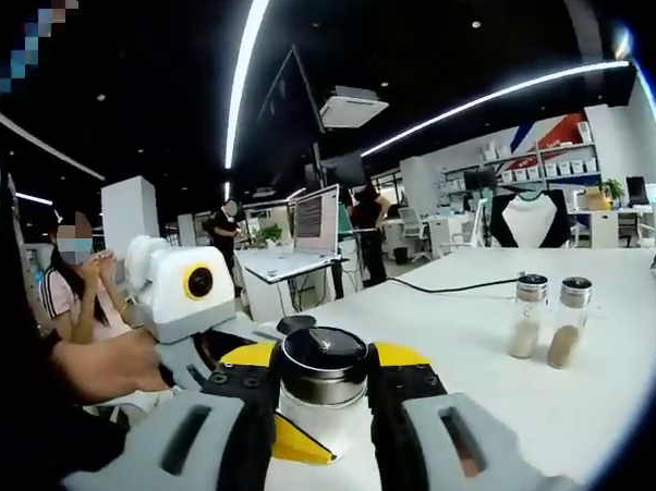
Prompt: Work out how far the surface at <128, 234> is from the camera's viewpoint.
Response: 3.44 m

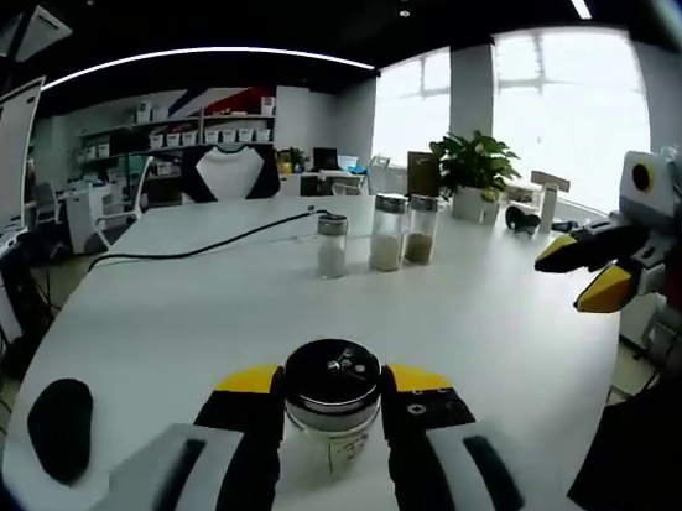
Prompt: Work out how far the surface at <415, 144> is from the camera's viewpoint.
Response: 3.37 m

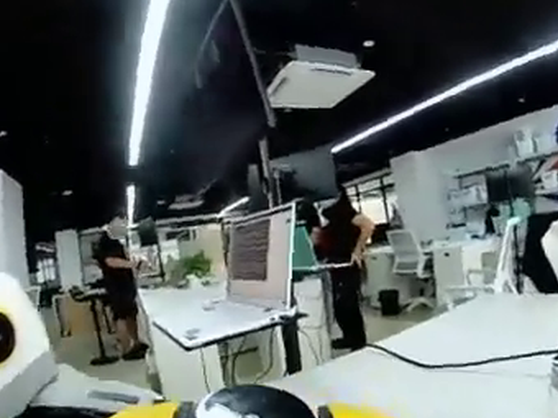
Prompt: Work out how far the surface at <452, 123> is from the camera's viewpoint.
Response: 5.33 m

